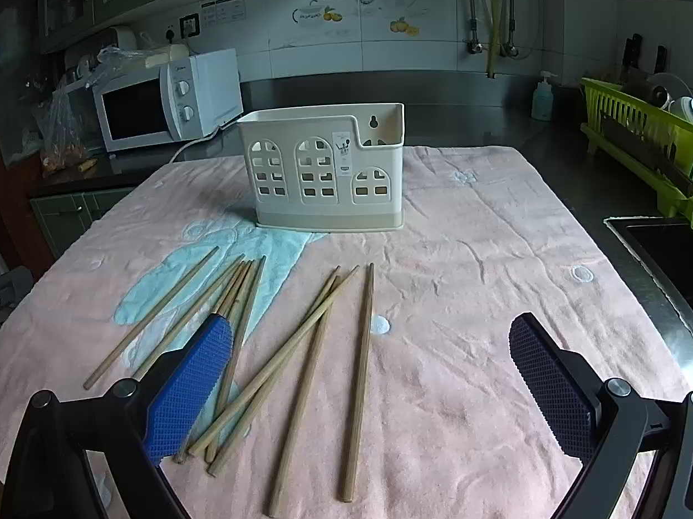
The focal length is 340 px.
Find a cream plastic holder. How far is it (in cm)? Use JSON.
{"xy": [323, 167], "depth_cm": 38.2}
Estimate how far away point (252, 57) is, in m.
1.09
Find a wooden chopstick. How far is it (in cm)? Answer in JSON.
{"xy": [369, 277], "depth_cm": 34.2}
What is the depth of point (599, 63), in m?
0.87
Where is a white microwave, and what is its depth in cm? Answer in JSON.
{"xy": [184, 99], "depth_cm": 81.3}
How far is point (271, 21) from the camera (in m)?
1.02
